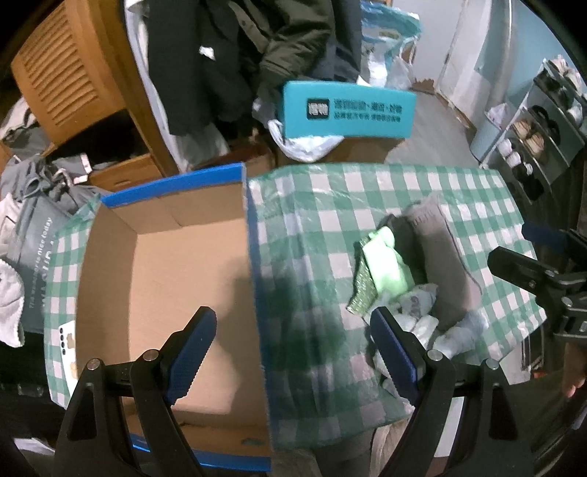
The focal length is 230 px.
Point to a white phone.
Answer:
(67, 341)

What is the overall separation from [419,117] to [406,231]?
1.280 m

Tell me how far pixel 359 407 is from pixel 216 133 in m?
0.848

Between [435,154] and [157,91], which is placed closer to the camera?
[157,91]

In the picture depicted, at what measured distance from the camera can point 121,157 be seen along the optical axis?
0.720 meters

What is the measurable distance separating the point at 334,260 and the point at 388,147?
0.464 metres

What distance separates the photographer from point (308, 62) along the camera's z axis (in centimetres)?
35.2

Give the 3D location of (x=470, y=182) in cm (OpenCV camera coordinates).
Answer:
(39.8, -14.4, 37.1)

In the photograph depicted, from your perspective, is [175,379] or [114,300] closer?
[175,379]

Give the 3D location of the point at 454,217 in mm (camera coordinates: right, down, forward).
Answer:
(315, -58, 351)

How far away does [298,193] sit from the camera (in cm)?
33.4

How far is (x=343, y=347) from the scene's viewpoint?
0.251 metres

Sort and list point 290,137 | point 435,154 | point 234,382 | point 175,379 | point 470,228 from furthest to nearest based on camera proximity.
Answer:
1. point 435,154
2. point 290,137
3. point 470,228
4. point 234,382
5. point 175,379

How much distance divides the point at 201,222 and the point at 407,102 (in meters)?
0.549

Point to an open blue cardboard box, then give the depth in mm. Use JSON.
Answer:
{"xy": [165, 278], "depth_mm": 295}

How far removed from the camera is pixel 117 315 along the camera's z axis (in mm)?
241

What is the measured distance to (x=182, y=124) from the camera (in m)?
0.426

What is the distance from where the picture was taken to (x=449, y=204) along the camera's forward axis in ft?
1.175

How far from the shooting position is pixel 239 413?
8.65 inches

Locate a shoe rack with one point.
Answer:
[543, 124]
